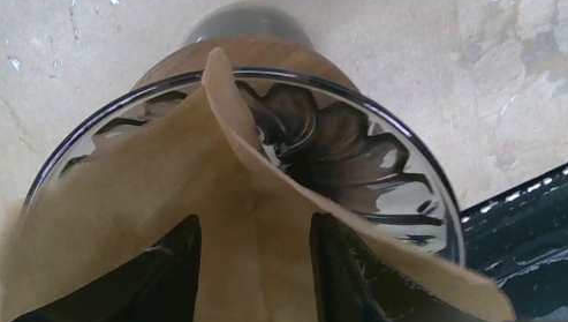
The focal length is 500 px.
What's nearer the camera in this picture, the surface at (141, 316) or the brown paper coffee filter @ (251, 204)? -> The surface at (141, 316)
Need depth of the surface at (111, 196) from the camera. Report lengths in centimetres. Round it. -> 14 centimetres
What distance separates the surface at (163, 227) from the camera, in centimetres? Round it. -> 14 centimetres
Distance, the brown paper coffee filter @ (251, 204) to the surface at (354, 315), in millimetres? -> 68 millimetres
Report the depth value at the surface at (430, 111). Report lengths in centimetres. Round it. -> 32 centimetres
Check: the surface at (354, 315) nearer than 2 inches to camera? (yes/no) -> No
